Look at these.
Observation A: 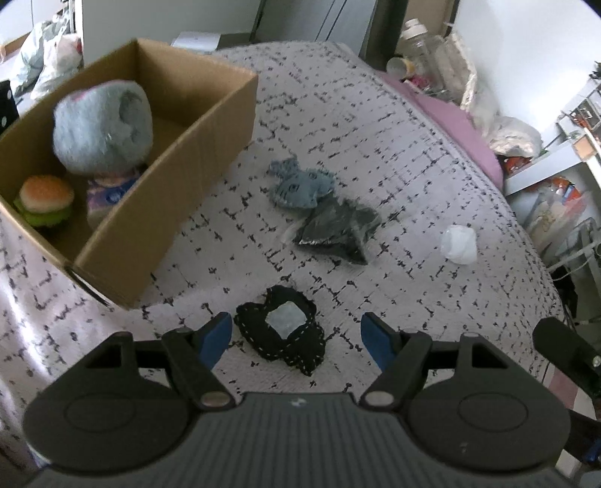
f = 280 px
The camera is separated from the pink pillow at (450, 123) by 47.0 centimeters.
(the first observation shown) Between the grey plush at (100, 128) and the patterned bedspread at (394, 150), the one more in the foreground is the grey plush.
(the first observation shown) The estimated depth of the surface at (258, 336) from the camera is 18.0 centimeters.
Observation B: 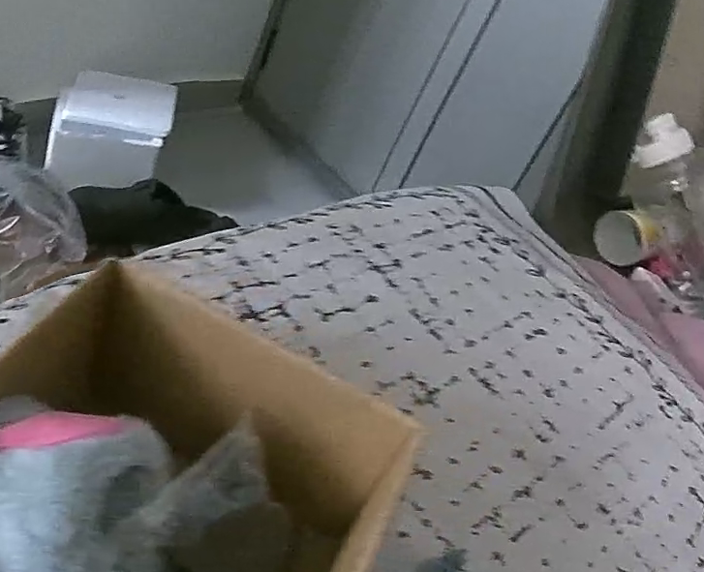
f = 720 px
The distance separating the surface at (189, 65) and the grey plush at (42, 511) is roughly 142.5 centimeters.
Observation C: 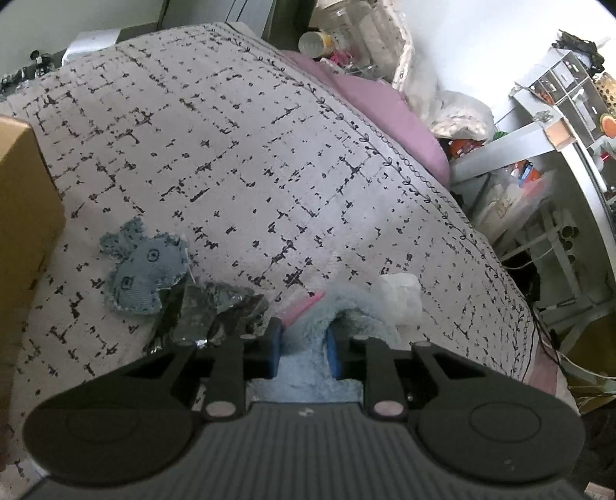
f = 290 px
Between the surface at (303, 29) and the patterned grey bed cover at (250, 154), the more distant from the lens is the surface at (303, 29).
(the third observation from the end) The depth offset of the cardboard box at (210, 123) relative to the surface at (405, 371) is 9.4 centimeters.
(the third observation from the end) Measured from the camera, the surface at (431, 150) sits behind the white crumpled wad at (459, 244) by 10.4 centimeters.
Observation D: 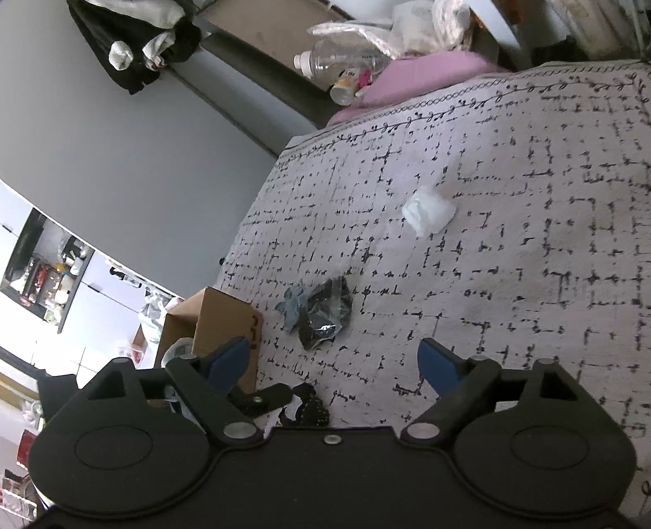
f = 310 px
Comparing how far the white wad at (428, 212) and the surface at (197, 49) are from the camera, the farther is the surface at (197, 49).
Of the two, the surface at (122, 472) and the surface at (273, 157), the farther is the surface at (273, 157).
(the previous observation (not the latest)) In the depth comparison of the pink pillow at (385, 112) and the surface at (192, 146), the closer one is the surface at (192, 146).
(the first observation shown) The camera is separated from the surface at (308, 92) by 34.9 centimeters.
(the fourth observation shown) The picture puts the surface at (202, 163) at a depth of 142.7 centimeters.
